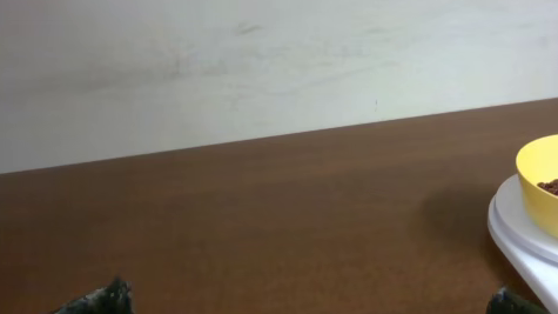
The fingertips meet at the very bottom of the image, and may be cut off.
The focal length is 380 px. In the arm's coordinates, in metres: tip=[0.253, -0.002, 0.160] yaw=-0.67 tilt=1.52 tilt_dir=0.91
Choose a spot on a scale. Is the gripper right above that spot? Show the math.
Scale: at (549, 256)
Where the gripper would land: below the picture
Gap right in the picture ≈ 0.163 m
Gap up in the picture ≈ 0.158 m
Picture right, in the arm's axes = (cos(yaw), sin(yaw)) = (cos(-0.67), sin(-0.67)) = (0.784, -0.621)
Picture up, in the arm's axes = (-sin(yaw), cos(yaw)) = (0.621, 0.784)
Move = gap right · picture right + gap up · picture up = 0.163 · (0.784, -0.621) + 0.158 · (0.621, 0.784) = (0.226, 0.023) m
New position = tip + move = (0.253, -0.002) + (0.226, 0.023) = (0.479, 0.021) m
Distance to move = √(0.226² + 0.023²) = 0.227 m
Lined up (within 0.02 m)? 0.227 ≥ 0.02, so no
